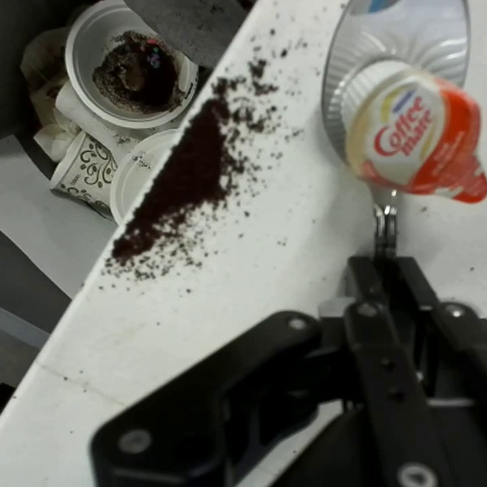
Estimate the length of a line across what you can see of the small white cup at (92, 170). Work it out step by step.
True span ≈ 7.6 cm
Opposite edges: (79, 199), (104, 147)
Apparent span = √((104 − 79)² + (199 − 147)²) = 58 px
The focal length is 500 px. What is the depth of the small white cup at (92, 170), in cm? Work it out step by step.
Distance from the camera = focal length × true span ÷ apparent span = 500 × 7.6 ÷ 58 = 65.5 cm
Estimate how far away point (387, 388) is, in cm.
9.1
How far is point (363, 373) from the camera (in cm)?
9.5
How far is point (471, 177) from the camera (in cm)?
14.1
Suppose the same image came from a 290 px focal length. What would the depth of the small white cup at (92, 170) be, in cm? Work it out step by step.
Distance from the camera = focal length × true span ÷ apparent span = 290 × 7.6 ÷ 58 = 38.0 cm
